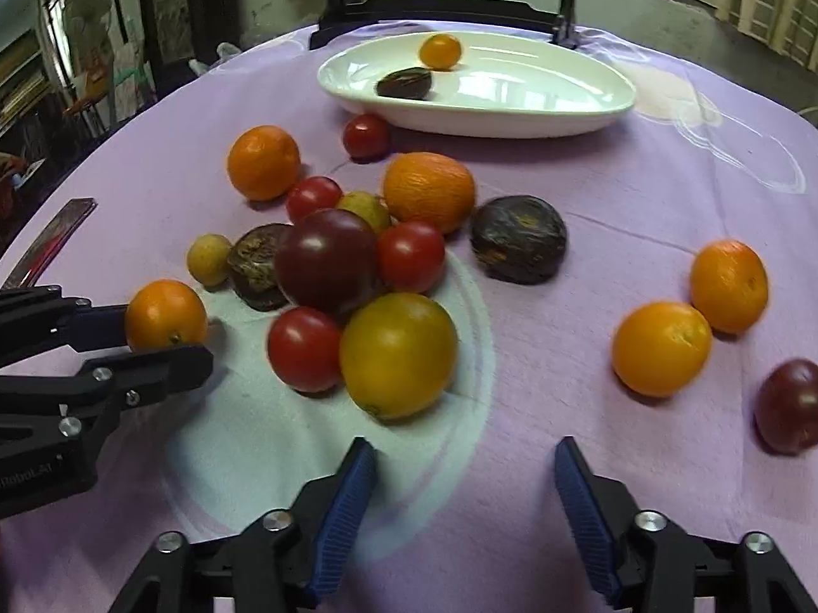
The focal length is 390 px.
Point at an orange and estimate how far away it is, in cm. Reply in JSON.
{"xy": [662, 341], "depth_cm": 11.8}
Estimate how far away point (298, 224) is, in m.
0.132
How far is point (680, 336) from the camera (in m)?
0.115
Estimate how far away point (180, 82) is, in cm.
99.7
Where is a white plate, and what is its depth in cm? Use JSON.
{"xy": [511, 87], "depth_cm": 28.4}
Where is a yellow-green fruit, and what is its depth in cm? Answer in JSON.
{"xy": [398, 345], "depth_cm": 11.3}
